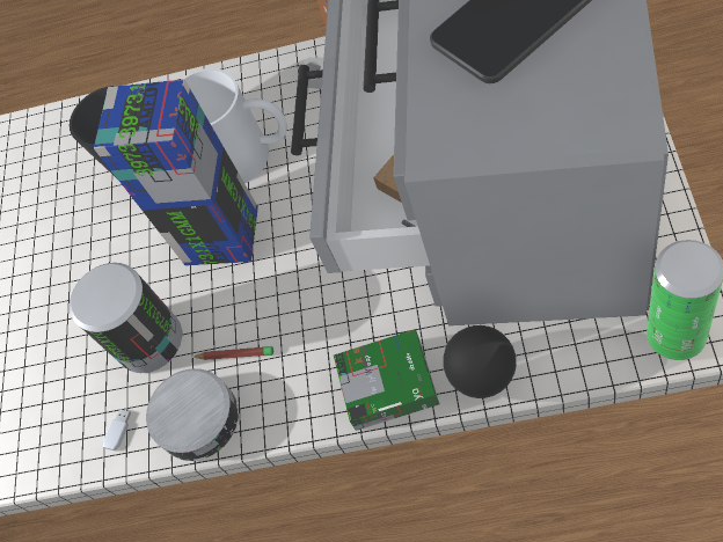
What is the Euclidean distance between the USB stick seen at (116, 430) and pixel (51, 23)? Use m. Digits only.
1.888

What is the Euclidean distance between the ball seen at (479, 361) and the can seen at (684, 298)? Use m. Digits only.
0.182

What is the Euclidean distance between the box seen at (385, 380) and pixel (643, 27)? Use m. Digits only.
0.381

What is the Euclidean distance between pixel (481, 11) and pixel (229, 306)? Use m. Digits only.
0.409

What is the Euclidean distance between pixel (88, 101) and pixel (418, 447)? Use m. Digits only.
0.965

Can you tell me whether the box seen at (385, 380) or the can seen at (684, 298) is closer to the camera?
can

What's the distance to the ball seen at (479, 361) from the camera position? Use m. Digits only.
0.813

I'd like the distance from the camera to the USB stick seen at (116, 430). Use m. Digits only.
0.921

